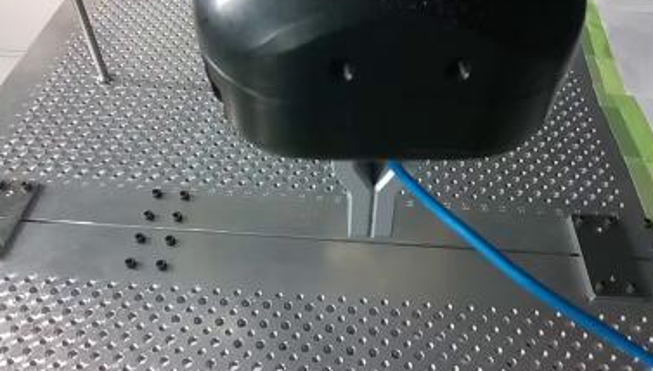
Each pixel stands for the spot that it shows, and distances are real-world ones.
**What is the distance between pixel x=9, y=85 and pixel x=115, y=99, measured point to point? Round it.**
15 centimetres

**What is the distance between pixel x=444, y=300 and pixel x=406, y=340, measured point to point? Round it.**
6 centimetres

**What is the distance between pixel x=303, y=300 and pixel x=52, y=326, measured point to point? Round it.**
23 centimetres

